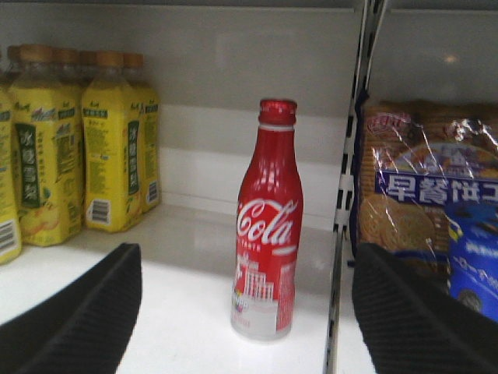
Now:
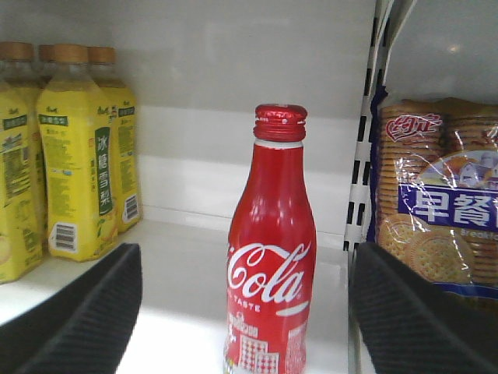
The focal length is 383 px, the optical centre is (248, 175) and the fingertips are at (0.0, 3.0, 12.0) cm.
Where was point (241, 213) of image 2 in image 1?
[248, 178]
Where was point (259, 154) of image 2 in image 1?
[261, 136]
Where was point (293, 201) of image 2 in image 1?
[286, 170]
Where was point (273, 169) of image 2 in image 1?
[271, 146]
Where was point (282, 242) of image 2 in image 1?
[277, 198]
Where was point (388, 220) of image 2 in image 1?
[367, 200]
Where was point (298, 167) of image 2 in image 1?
[290, 145]
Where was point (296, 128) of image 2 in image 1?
[289, 116]
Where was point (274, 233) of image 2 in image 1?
[271, 192]
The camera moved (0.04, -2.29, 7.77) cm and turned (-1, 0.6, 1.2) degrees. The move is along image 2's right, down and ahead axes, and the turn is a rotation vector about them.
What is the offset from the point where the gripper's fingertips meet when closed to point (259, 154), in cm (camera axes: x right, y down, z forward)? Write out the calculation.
Same point in image 1: (261, 136)
Lens distortion: small
With the camera's turn undone = (261, 136) rotated by (1, -0.6, -1.2) degrees = (256, 129)
Shift in y = 129 − 154 = -25 px
Pixels from centre = 129 − 175 = -46 px
Depth = (focal length × move down − pixels from centre × move ahead) / shift = (383 × (-2.29) − (-46) × 7.77) / (-25) = (-877.07 − (-357.42)) / (-25) = -519.65 / (-25) = 20.8 cm
Right of the camera = (x − centre x) × depth / focal length = (259 − 248) × 20.8 / 383 = 0.6 cm
Down from the camera = (y − centre y) × depth / focal length = (154 − 175) × 20.8 / 383 = -1.1 cm
Offset = (right, down, depth) − fingertips = (0.6, -1.1, 20.8) − (0.0, 3.0, 12.0) = (0.6, -4.1, 8.8) cm
If I closed now, would that point be between the fingertips? no
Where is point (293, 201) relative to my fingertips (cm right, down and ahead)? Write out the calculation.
Same point in image 1: (286, 170)
Lens distortion: small
With the camera's turn undone = (286, 170) rotated by (1, -0.6, -1.2) degrees = (282, 163)
Shift in y = 163 − 201 = -38 px
Pixels from centre = 163 − 175 = -12 px
Depth = (focal length × move down − pixels from centre × move ahead) / shift = (383 × (-2.29) − (-12) × 7.77) / (-38) = (-877.07 − (-93.24)) / (-38) = -783.83 / (-38) = 20.6 cm
Right of the camera = (x − centre x) × depth / focal length = (293 − 248) × 20.6 / 383 = 2.4 cm
Down from the camera = (y − centre y) × depth / focal length = (201 − 175) × 20.6 / 383 = 1.4 cm
Offset = (right, down, depth) − fingertips = (2.4, 1.4, 20.6) − (0.0, 3.0, 12.0) = (2.4, -1.6, 8.6) cm
If I closed now, would that point be between the fingertips? no
